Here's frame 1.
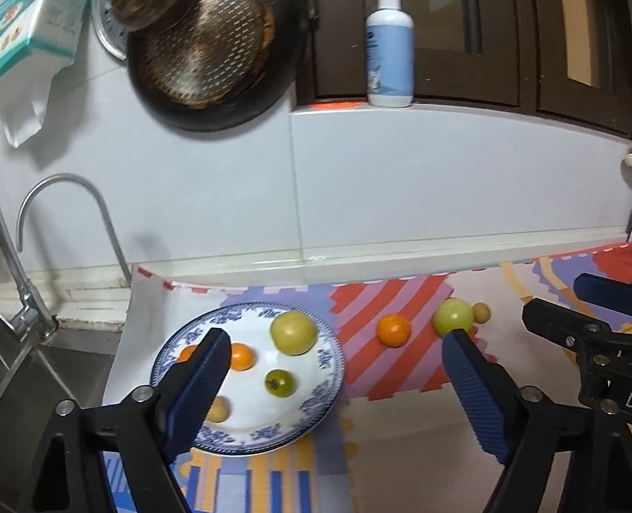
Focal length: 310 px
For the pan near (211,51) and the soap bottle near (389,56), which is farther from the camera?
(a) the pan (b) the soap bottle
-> (b)
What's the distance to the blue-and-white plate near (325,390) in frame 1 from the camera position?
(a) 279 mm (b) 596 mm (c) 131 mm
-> (a)
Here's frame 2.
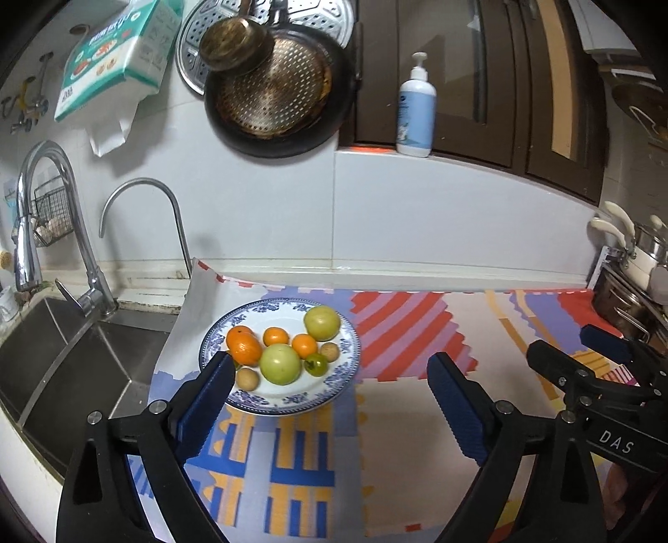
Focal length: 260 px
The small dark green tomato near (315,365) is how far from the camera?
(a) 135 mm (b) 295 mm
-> (b)
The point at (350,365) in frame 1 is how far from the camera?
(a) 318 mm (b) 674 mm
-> (a)
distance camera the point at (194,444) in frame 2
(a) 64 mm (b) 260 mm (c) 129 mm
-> (a)
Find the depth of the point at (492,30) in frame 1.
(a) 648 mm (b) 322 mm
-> (b)
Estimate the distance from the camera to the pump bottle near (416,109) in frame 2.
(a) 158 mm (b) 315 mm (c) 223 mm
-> (b)
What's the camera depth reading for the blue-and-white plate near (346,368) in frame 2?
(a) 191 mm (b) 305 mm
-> (b)
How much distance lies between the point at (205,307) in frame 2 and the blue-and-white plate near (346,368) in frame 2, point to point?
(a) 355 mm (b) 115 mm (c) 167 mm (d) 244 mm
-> (d)
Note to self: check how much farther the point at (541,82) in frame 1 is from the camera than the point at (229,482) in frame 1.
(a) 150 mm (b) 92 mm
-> (a)
